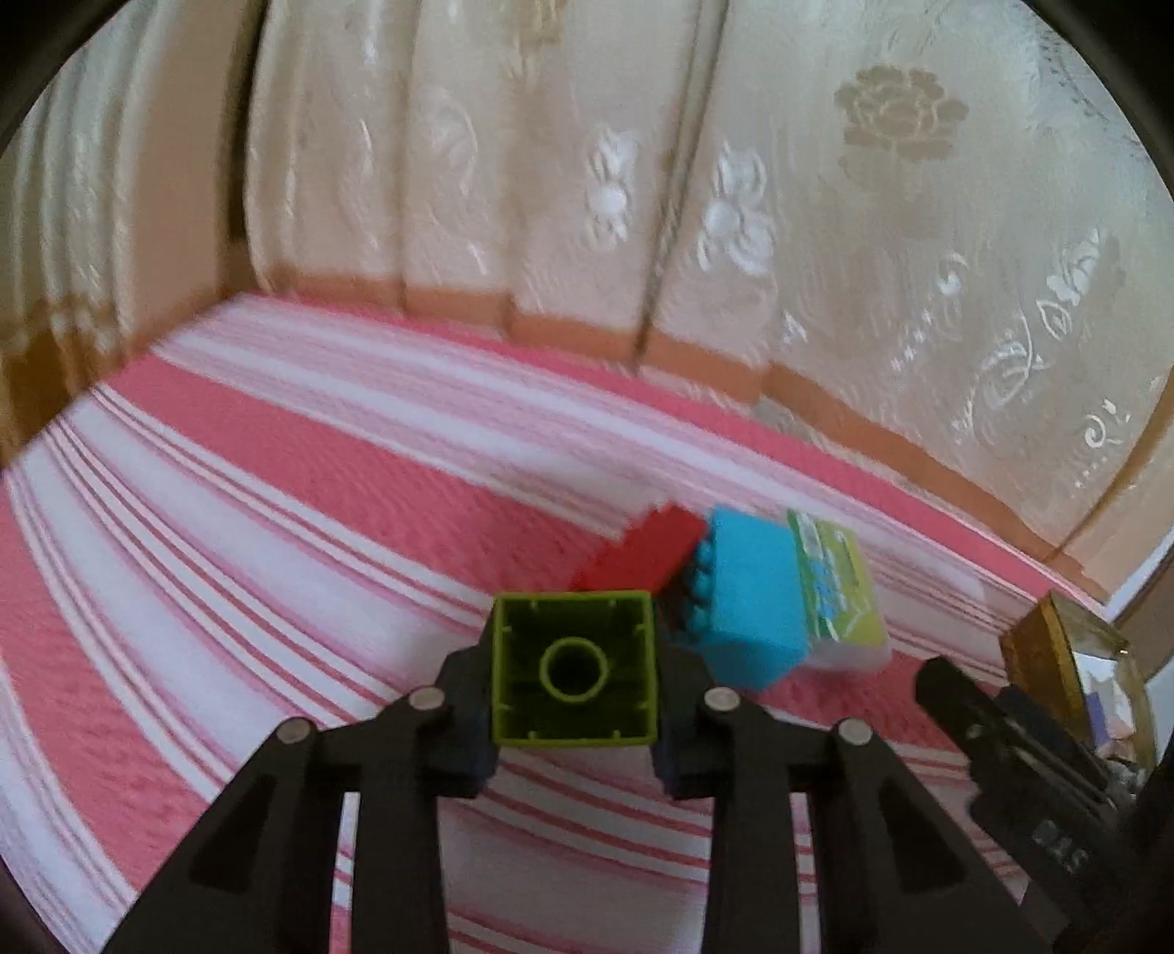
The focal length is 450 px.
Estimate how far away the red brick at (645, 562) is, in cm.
15.0
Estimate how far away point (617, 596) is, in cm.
8.6
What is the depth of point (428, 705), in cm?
7.3
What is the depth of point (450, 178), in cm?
24.4
